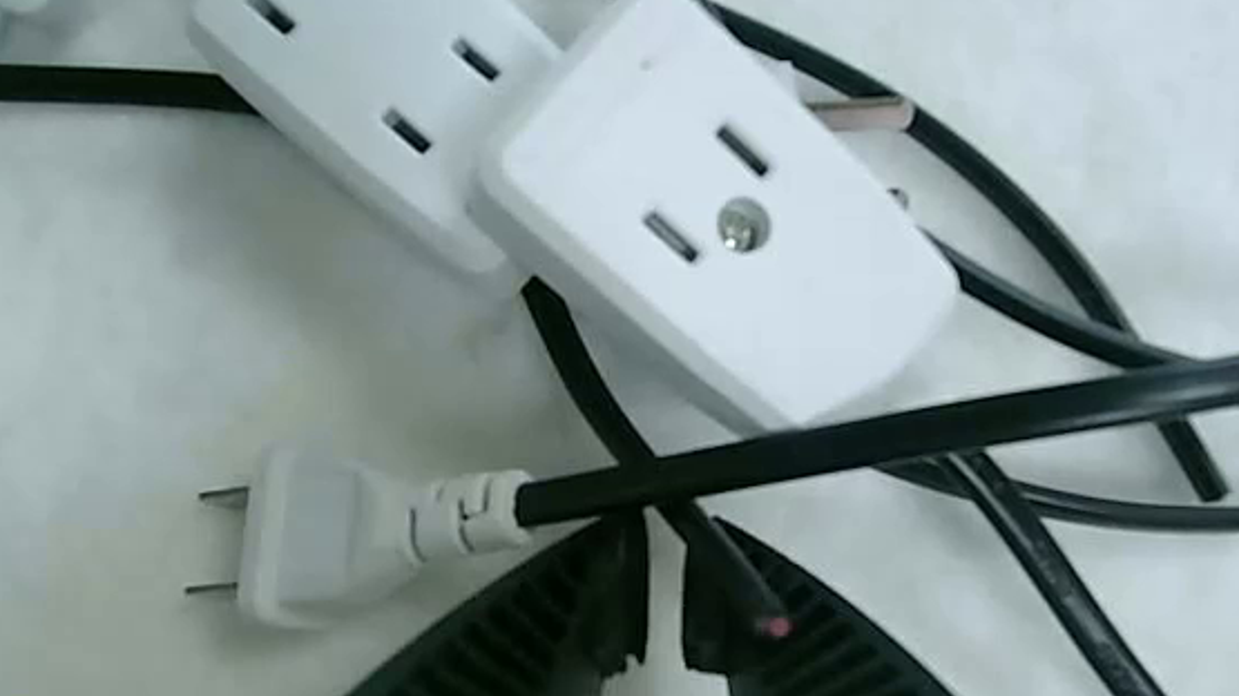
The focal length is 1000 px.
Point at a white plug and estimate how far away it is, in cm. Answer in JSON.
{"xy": [340, 532], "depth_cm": 12.9}
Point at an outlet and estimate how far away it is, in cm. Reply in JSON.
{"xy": [349, 25], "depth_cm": 12.2}
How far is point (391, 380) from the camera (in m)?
0.140
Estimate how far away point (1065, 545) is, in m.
0.136
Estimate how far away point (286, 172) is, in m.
0.144
